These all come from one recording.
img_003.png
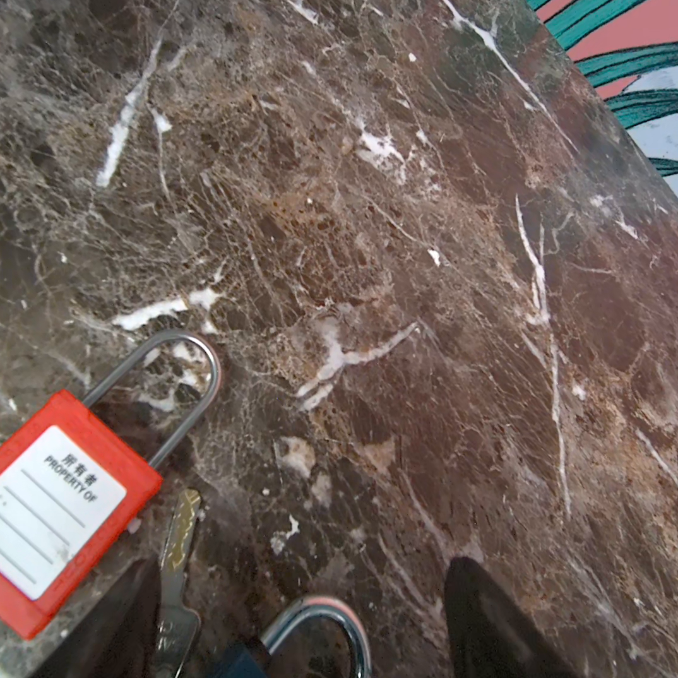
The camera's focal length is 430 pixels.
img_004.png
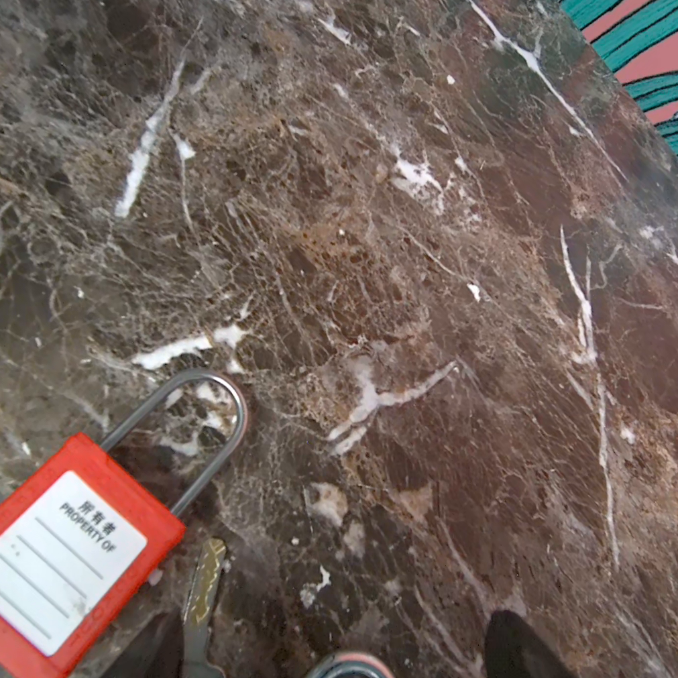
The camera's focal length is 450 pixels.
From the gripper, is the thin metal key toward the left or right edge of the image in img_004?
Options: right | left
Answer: left
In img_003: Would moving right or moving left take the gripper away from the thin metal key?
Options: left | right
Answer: right
